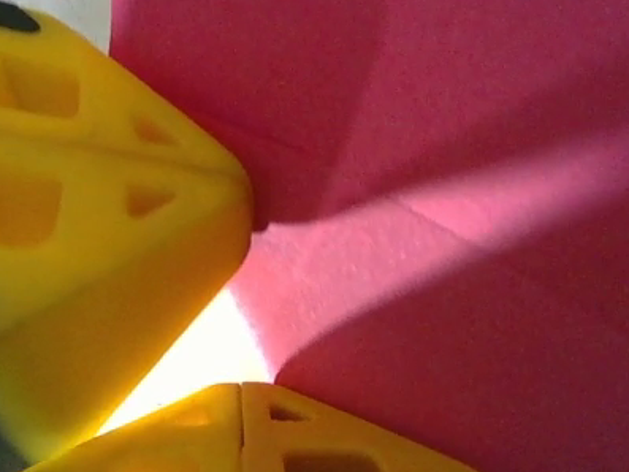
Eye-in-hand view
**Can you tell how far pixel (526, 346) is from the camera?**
0.067 m.

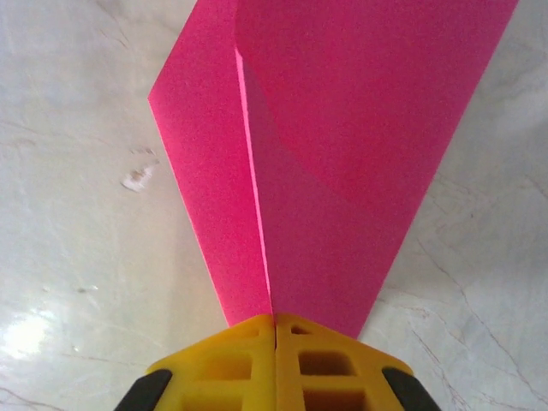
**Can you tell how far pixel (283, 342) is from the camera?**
0.074 m.

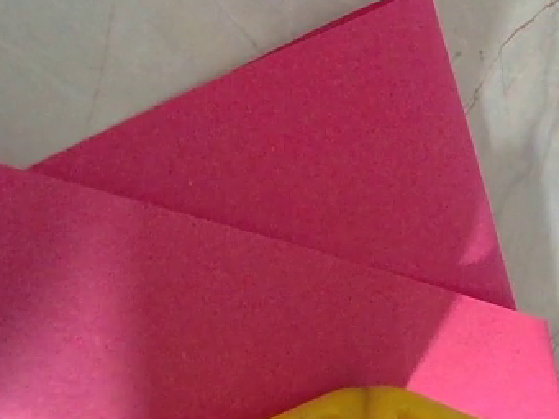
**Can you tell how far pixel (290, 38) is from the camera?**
0.082 m.

